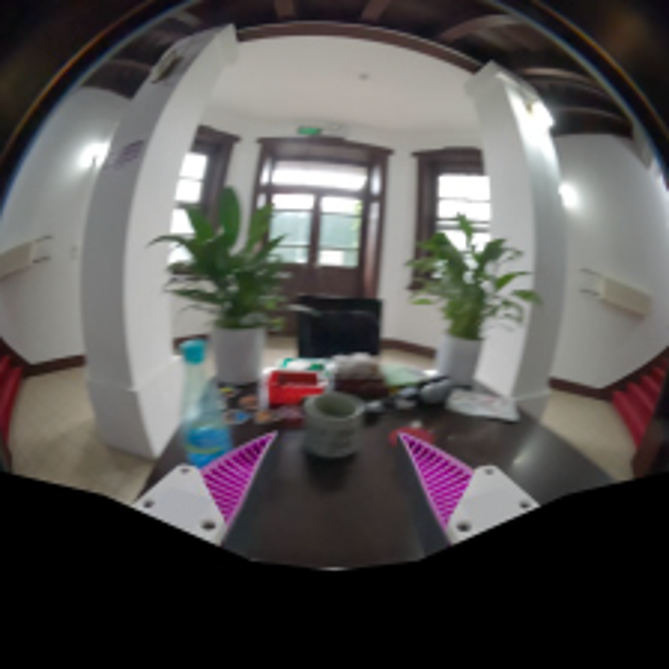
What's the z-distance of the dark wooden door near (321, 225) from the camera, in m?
3.35m
